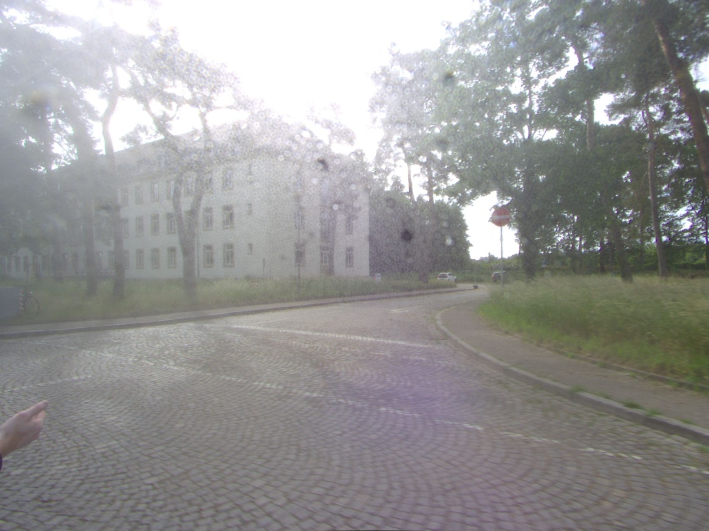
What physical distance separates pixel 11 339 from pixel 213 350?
585 cm

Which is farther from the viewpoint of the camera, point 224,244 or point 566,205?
point 224,244

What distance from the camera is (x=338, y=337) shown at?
10.4 metres

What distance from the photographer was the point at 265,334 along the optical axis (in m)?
10.8

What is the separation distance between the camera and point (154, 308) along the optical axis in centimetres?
1648

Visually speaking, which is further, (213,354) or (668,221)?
(668,221)

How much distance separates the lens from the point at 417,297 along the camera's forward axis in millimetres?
26607

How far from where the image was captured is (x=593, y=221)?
17295 mm

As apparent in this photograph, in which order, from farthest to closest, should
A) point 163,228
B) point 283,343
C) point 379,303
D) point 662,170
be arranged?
1. point 163,228
2. point 662,170
3. point 379,303
4. point 283,343

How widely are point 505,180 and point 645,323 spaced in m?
11.8

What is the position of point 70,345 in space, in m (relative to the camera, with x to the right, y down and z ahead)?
(-5.86, 1.61, 9.22)

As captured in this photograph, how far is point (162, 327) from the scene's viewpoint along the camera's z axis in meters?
12.9

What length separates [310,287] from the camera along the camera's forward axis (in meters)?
24.6

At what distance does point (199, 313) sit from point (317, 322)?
545cm

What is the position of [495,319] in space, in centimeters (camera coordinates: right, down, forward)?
(379, 139, 1149)

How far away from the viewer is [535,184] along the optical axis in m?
17.2

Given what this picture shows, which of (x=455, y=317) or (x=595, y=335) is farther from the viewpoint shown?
(x=455, y=317)

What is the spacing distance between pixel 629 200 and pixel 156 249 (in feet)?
163

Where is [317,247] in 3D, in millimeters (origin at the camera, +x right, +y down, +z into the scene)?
(-3731, -1732, 44649)

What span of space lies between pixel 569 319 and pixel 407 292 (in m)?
22.5

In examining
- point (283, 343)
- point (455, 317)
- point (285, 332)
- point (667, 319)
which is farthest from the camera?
point (455, 317)

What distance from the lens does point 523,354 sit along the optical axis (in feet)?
25.4

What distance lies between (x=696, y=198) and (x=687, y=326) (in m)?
92.3
